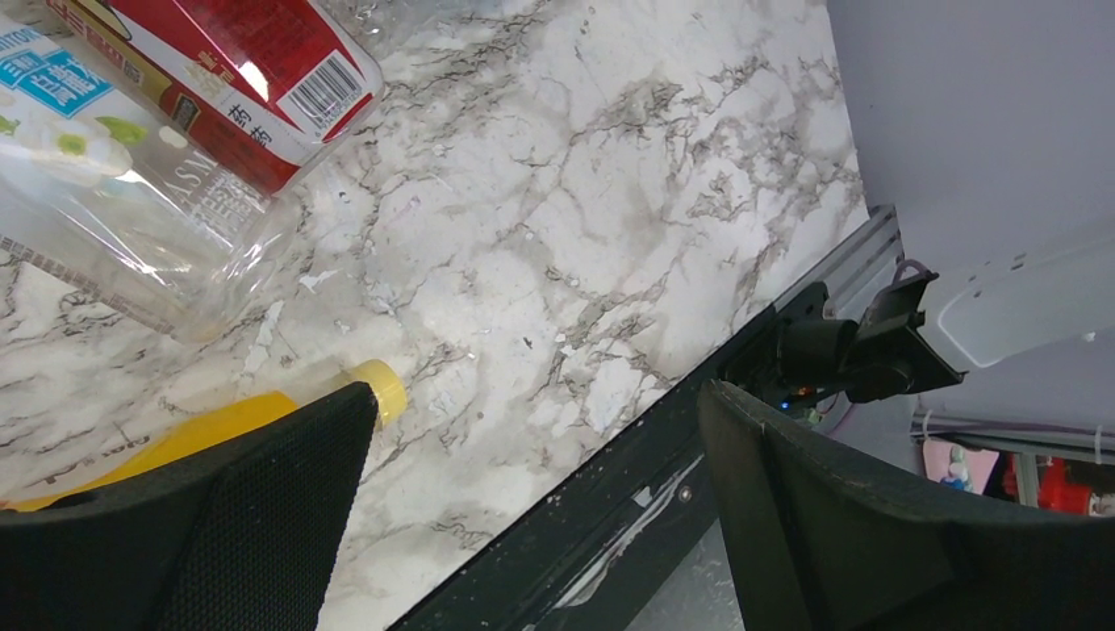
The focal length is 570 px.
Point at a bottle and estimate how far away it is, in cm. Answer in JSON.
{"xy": [129, 216], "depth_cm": 17.3}
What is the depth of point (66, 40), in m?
0.18
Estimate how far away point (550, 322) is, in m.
0.36
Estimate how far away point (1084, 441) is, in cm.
62.9
